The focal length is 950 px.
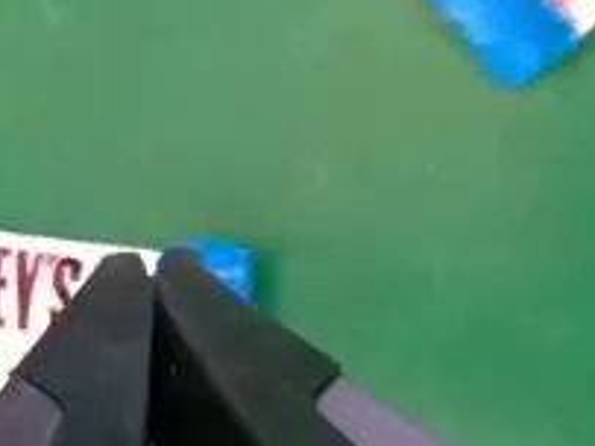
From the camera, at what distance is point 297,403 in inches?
2.88

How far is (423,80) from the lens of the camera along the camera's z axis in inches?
5.81

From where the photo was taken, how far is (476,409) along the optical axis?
14.8 centimetres

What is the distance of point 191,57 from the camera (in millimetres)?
157

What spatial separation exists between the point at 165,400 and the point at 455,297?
2.70 inches

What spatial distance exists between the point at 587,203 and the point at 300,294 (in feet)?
0.138

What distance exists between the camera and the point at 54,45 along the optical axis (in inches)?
6.41

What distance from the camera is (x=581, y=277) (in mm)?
144

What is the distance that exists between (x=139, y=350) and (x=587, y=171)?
0.083 m

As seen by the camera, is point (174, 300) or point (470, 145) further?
point (470, 145)

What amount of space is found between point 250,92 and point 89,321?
0.076 metres

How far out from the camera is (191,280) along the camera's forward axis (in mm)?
98

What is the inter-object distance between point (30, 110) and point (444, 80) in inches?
2.75

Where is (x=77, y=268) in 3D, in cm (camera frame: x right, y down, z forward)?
(-3.7, 0.8, 16.1)

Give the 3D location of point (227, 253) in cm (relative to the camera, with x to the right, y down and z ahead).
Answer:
(-1.2, 0.5, 15.3)

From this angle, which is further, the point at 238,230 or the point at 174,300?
the point at 238,230

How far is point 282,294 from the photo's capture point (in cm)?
15.4

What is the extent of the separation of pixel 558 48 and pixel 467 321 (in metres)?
0.040

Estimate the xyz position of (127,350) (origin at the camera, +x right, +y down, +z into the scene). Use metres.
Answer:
(-0.014, 0.011, 0.080)

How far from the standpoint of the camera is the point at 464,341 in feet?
0.486
